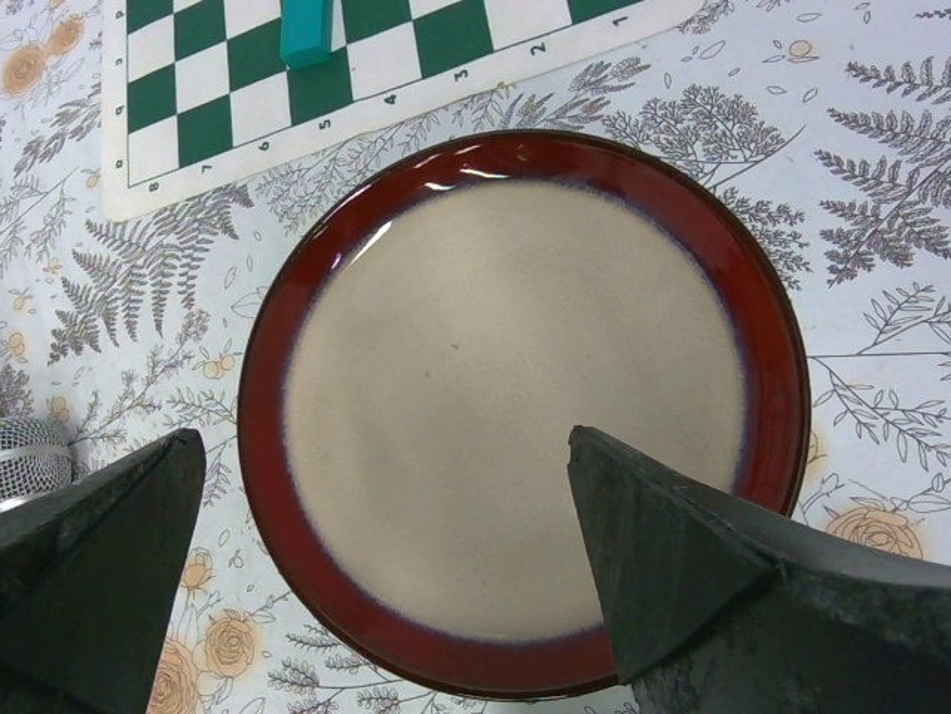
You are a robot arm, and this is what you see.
### In terms of the image's left and right, which way does the green-white chessboard @ (x=198, y=89) go to reach the dark red-rimmed plate @ (x=525, y=402)?
right

### i'm wondering: would 10 centimetres forward leave the fingertips short of the dark red-rimmed plate @ (x=525, y=402)? Write 1 for yes and 0 for no.
0

### To be at the dark red-rimmed plate @ (x=525, y=402), must the green-white chessboard @ (x=198, y=89) go farther from the camera or closer to it?
closer

### Up or down in the image: which way must the green-white chessboard @ (x=198, y=89) move to reach the dark red-rimmed plate @ (x=525, y=402)?
down

